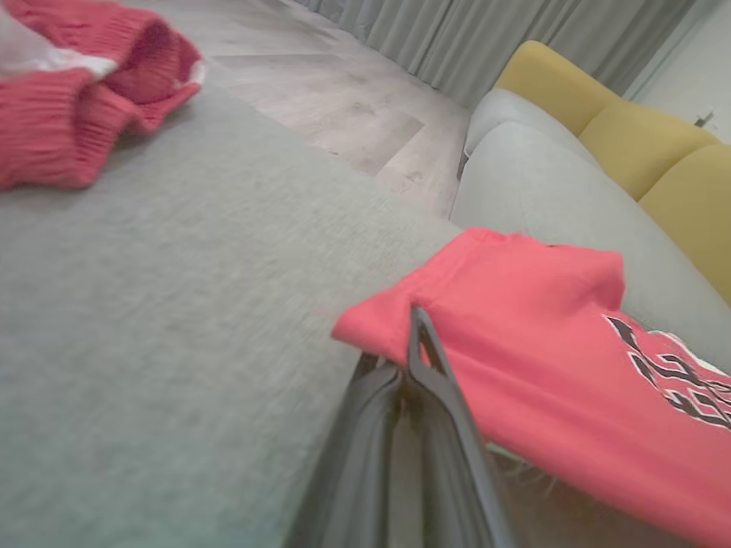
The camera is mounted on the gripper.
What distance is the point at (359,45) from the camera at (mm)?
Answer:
The point at (359,45) sits about 3037 mm away.
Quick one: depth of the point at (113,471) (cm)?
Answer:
Its depth is about 8.4 cm.
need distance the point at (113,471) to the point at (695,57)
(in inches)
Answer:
Just about 127.9 in.
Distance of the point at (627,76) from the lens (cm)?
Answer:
About 281.4 cm.
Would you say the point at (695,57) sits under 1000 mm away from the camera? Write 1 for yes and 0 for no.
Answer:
0
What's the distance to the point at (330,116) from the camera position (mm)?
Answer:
1481 mm or so.
